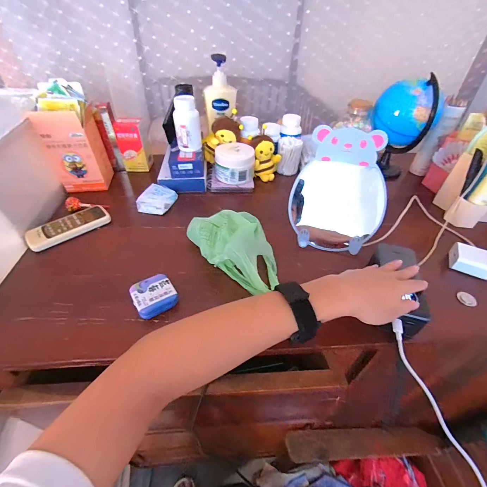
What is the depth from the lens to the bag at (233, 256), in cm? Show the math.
Edge pixels: (191, 219), (278, 283)
True span across the view ≈ 17.4 cm
Span in the image = √((278 − 191)² + (283 − 219)²) = 108 px
Focal length ≈ 260 px
Distance from the camera = focal length × true span / span in the image = 260 × 17.4 / 108 = 41.9 cm
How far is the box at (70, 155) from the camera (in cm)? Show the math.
Edge pixels: (58, 111), (89, 191)
True span across the view ≈ 18.0 cm
Span in the image = √((89 − 58)² + (191 − 111)²) = 86 px
Distance from the camera = focal length × true span / span in the image = 260 × 18.0 / 86 = 54.4 cm
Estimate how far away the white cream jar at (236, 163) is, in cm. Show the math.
Edge pixels: (236, 142), (236, 185)
True span across the view ≈ 9.8 cm
Span in the image = 185 − 142 = 43 px
Distance from the camera = focal length × true span / span in the image = 260 × 9.8 / 43 = 59.3 cm
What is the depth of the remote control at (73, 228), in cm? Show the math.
Edge pixels: (26, 244), (107, 211)
True span across the view ≈ 16.0 cm
Span in the image = √((107 − 26)² + (244 − 211)²) = 87 px
Distance from the camera = focal length × true span / span in the image = 260 × 16.0 / 87 = 47.8 cm
